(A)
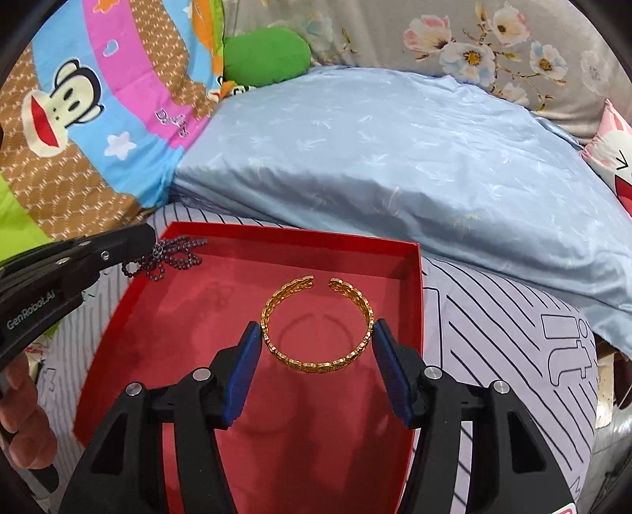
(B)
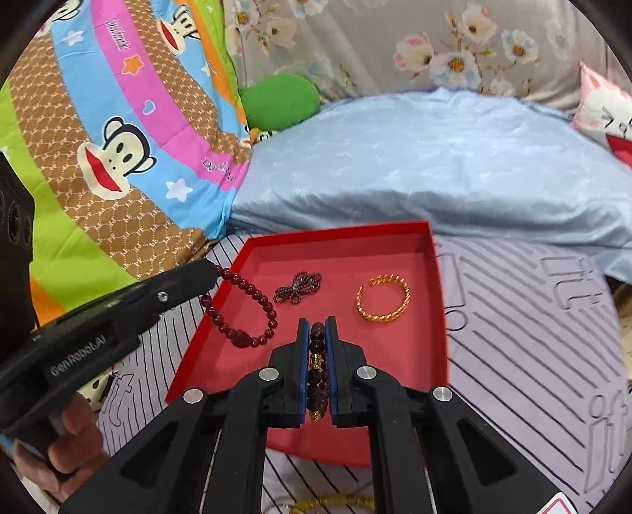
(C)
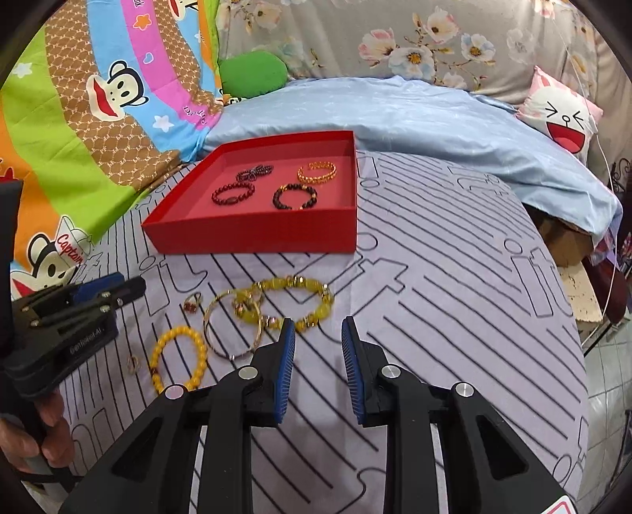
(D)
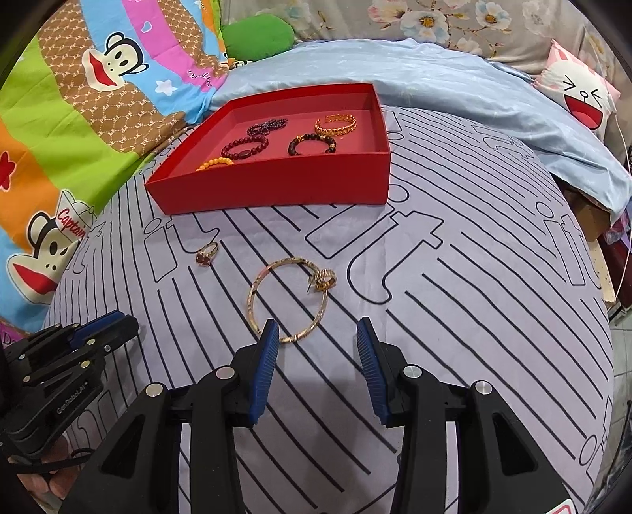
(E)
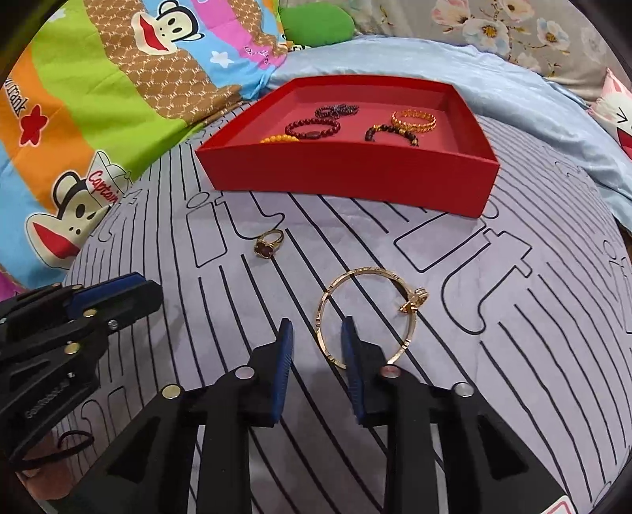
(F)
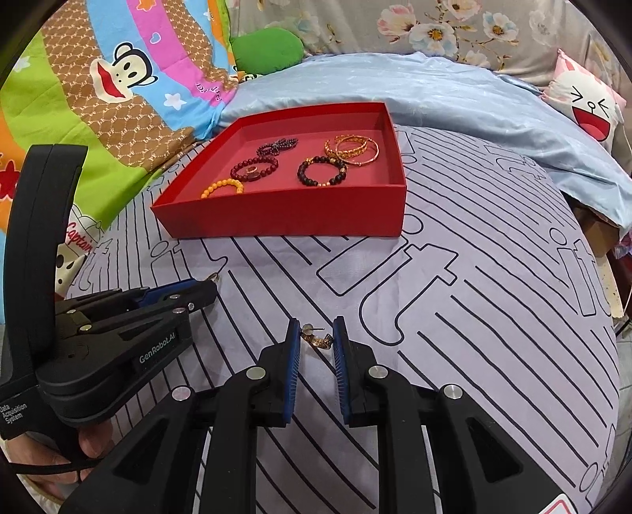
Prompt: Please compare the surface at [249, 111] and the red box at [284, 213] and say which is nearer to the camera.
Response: The red box at [284, 213].

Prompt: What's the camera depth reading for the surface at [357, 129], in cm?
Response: 33 centimetres.

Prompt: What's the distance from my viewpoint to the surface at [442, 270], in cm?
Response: 17 centimetres.

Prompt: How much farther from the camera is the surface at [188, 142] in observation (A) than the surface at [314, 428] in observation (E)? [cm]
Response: 27 centimetres.

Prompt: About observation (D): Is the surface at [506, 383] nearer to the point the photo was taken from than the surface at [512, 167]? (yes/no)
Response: Yes.

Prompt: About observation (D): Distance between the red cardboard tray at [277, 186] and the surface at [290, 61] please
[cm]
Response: 67 centimetres.

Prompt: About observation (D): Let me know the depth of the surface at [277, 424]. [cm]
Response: 12 centimetres.

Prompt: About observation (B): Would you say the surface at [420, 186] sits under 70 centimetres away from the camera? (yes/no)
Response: Yes.

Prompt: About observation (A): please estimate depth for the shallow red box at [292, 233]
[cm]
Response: 20 centimetres.

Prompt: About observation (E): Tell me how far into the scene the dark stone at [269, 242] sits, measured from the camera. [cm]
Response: 17 centimetres.

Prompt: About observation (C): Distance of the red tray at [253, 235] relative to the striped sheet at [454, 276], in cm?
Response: 19 centimetres.

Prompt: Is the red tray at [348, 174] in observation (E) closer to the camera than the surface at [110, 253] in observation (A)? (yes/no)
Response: No.

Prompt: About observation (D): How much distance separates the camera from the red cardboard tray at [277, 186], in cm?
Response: 19 centimetres.

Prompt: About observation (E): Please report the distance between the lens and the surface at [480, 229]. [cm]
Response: 15 centimetres.

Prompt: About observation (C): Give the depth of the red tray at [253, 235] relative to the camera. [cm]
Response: 22 centimetres.

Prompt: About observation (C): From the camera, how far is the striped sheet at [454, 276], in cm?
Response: 20 centimetres.

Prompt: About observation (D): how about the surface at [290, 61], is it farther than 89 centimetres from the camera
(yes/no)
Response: No.

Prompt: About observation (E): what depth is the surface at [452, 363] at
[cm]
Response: 11 centimetres.

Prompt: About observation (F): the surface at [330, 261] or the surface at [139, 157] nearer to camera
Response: The surface at [330, 261].

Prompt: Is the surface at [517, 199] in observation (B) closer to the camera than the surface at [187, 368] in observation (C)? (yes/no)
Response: No.

